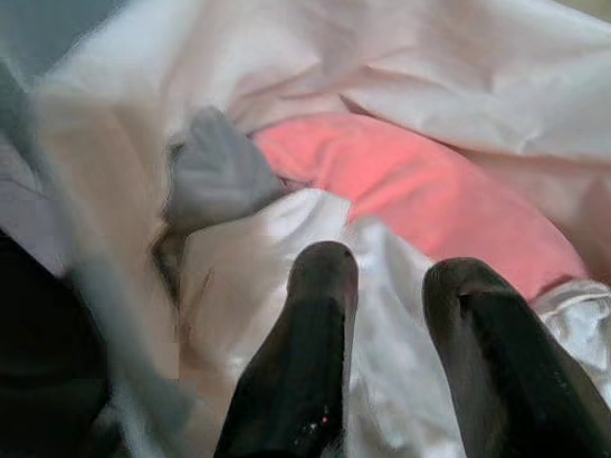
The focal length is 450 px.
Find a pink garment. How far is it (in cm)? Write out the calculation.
Location: (398, 175)
Endpoints: (277, 124), (586, 273)
Size in the image = sqrt((586 - 277)**2 + (273 - 124)**2) = 343 px
Actual size ~ 25.1 cm
Distance from the camera = focal length * actual size / size in the image = 450 * 25.1 / 343 = 32.9 cm
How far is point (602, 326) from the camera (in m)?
0.30
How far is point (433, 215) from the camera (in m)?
0.32
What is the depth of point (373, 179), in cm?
32.3
